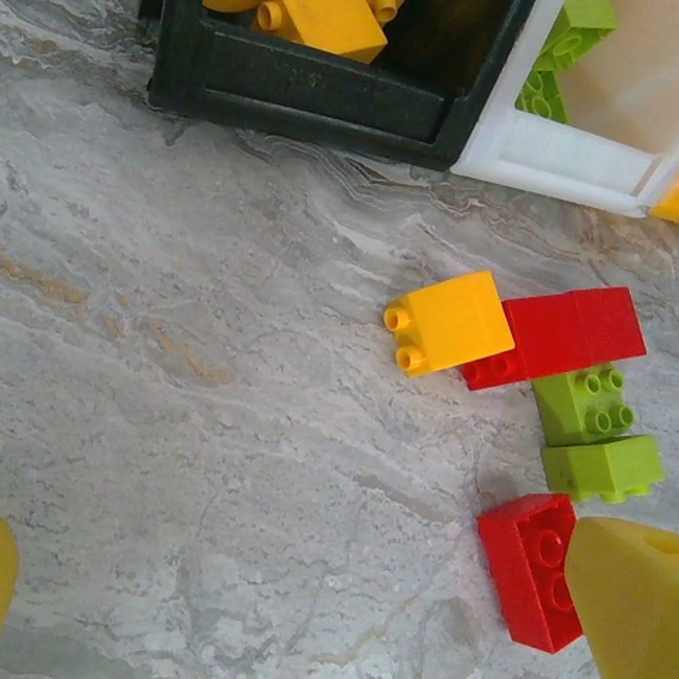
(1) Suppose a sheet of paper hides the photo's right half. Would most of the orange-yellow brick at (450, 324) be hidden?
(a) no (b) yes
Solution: b
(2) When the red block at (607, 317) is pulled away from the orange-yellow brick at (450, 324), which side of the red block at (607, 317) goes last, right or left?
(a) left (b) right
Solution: a
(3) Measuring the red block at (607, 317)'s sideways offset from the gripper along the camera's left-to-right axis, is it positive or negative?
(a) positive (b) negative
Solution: a
